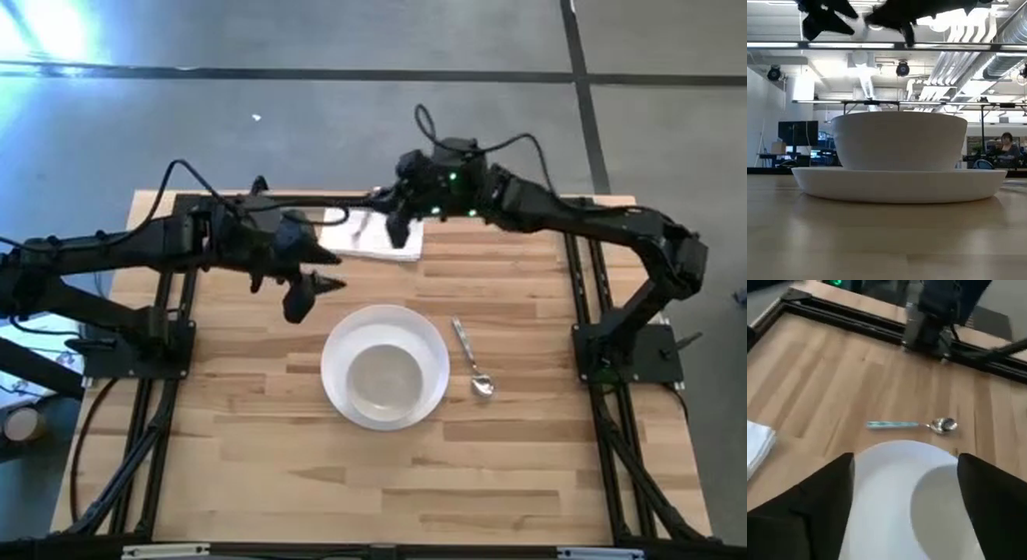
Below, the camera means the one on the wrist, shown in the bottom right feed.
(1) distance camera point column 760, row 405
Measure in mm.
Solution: 457mm
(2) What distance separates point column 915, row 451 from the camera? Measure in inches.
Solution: 17.6in
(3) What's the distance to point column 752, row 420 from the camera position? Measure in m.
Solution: 0.436m
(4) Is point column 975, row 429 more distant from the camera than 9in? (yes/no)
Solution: yes
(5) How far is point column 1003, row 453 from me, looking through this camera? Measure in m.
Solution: 0.510m
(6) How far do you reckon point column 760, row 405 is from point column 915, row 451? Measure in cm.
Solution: 29.3cm
